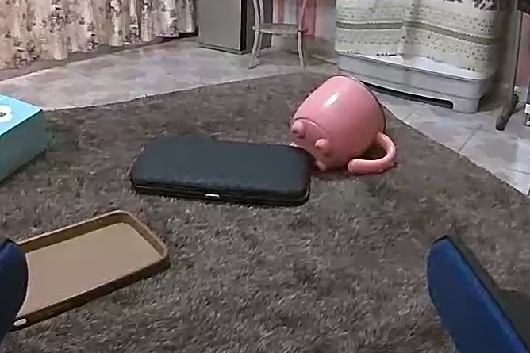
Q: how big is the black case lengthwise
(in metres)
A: 0.157
